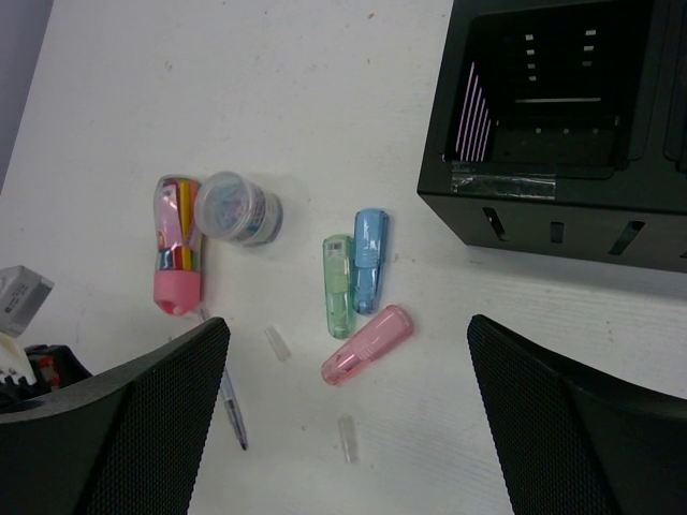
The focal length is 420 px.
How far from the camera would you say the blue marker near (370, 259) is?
336 mm
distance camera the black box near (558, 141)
283 mm
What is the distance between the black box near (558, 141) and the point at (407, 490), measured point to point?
269 mm
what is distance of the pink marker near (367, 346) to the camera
325 mm
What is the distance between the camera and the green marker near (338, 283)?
345 mm
